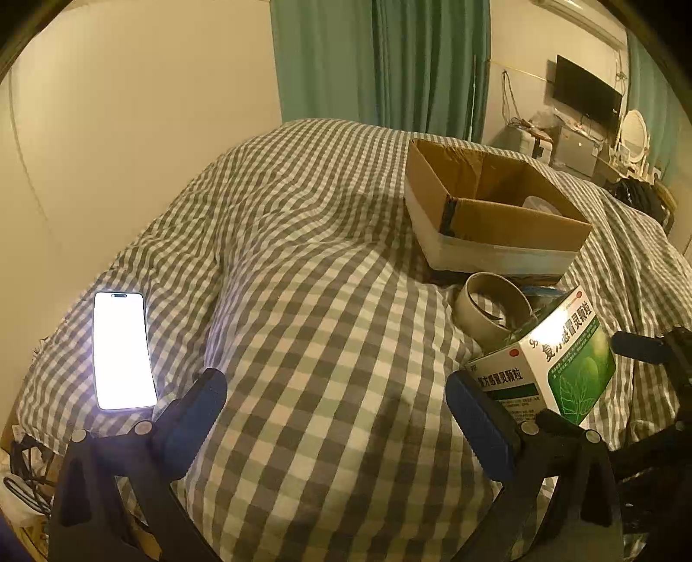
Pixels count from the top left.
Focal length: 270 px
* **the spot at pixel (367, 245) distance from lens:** 27.2 centimeters
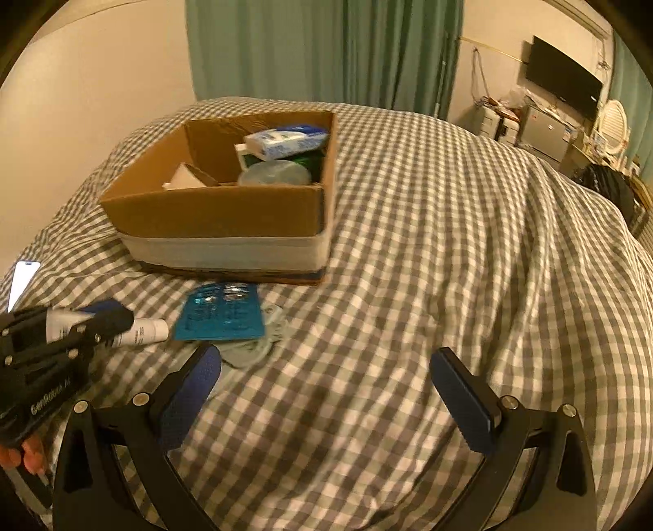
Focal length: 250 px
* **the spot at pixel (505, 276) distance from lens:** 20.9 centimeters
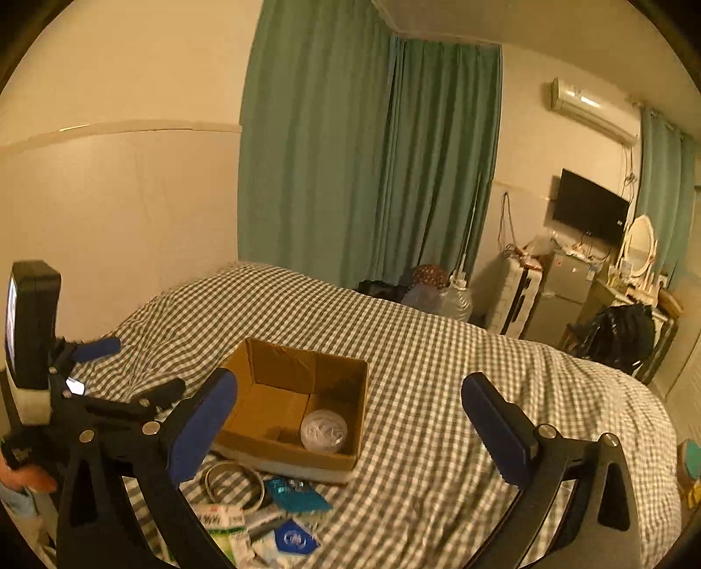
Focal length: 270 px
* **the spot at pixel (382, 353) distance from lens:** 56.8 centimeters
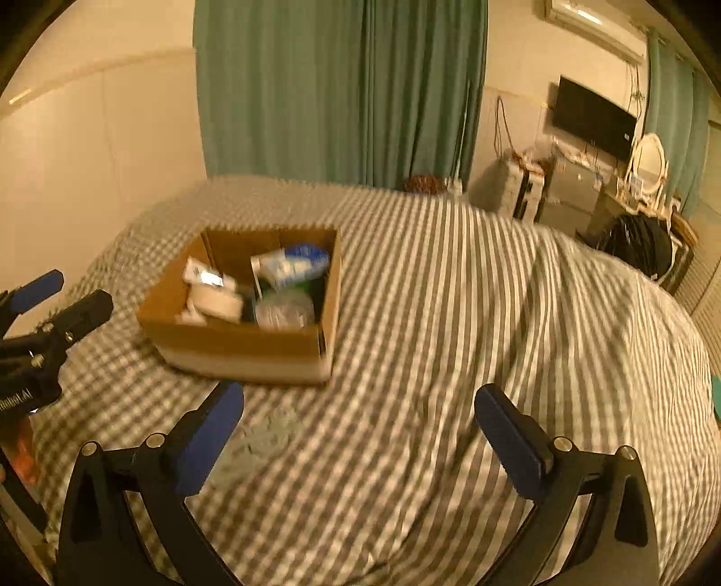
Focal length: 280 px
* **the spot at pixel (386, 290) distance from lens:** 41.1 centimeters
